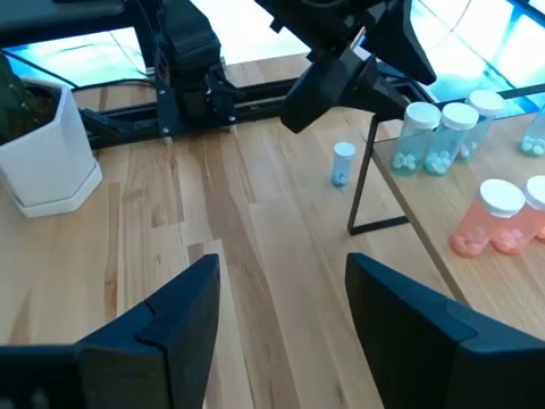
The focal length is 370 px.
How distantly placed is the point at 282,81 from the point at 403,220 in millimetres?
336

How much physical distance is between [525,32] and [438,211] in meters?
2.901

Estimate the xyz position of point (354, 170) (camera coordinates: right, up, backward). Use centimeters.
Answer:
(11.8, 4.9, -54.0)

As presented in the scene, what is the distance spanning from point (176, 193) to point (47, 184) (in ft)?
0.540

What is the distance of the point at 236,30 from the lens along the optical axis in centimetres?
81.3

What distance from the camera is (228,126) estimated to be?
1.990 ft

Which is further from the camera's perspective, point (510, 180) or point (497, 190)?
point (510, 180)

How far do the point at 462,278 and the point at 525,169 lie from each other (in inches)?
5.55

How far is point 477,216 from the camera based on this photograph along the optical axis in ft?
0.836

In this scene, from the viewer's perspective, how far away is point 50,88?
44.9 centimetres

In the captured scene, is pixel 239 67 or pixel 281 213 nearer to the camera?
pixel 281 213

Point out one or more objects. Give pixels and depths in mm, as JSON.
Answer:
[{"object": "small blue bottle", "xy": [342, 163], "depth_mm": 489}]

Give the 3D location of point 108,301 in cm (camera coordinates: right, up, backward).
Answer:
(-19.0, -11.2, -41.3)

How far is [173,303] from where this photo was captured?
0.236 ft

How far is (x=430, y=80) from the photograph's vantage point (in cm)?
35.0

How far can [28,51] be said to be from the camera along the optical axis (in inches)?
30.58

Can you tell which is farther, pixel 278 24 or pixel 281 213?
pixel 281 213

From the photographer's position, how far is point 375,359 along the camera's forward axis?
8.8 centimetres
